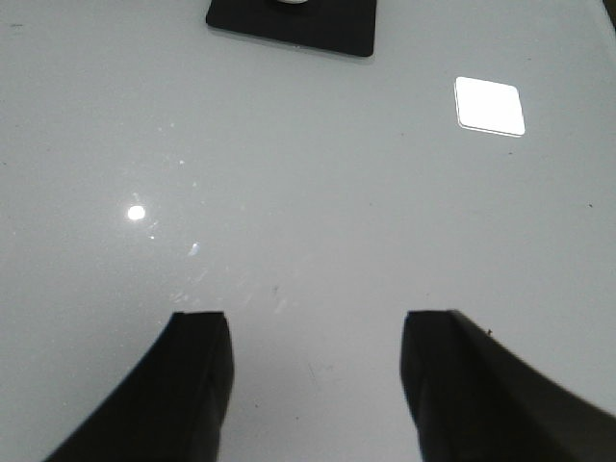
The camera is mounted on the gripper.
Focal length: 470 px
**Depth estimate for the point at 580,149, please. Answer in a sentence.**
The camera depth at the point at 580,149 is 0.439 m.

**What's the distance to the point at 551,187 from the camera position? Answer in a sentence.**
From the viewpoint of this photo, the point at 551,187 is 0.409 m away.

**Judge whether the point at 387,378 lies more than 0.2 m away from the camera. Yes or no?**
yes

**I'm wondering how far the point at 551,187 is from the point at 464,236. Answer in a sentence.**
The segment joining the point at 464,236 and the point at 551,187 has a length of 0.104 m.

**So how far away from us is the point at 464,236 in this picture? Answer in a sentence.**
The distance between the lens and the point at 464,236 is 0.369 m.

**Please report the distance between the lens and the point at 535,325. Answer in a sentence.**
Measured from the camera, the point at 535,325 is 0.337 m away.

